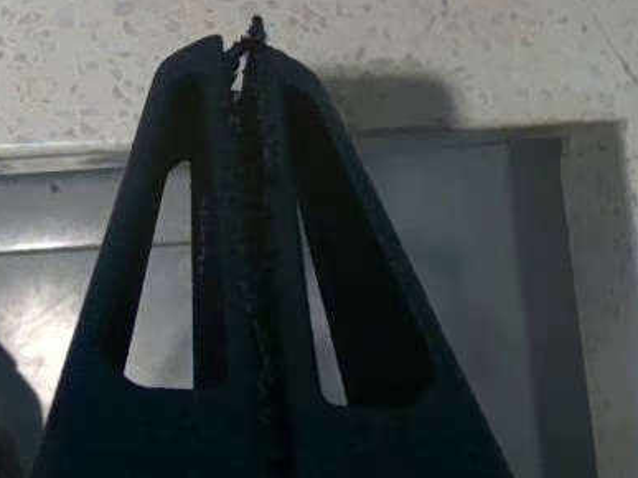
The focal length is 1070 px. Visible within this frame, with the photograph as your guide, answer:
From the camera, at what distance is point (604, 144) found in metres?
0.262

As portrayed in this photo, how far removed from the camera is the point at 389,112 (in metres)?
0.249

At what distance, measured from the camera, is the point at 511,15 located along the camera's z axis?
257 mm

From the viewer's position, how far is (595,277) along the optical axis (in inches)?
10.54

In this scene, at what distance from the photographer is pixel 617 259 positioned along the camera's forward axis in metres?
0.263

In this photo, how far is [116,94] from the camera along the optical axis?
0.235 m

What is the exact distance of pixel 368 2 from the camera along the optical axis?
0.824 feet

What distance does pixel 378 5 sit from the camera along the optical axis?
252 mm

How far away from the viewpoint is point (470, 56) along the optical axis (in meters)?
0.254
